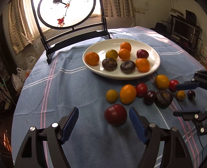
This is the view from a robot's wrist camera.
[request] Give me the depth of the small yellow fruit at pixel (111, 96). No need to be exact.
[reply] About 165 millimetres.
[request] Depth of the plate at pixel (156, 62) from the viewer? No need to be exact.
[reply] About 208 millimetres.
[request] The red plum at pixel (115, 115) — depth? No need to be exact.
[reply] About 123 millimetres.
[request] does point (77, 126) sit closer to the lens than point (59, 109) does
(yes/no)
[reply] Yes.
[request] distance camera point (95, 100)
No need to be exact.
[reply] About 179 millimetres.
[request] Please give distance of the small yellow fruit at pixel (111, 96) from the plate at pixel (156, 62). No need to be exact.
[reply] About 172 millimetres.
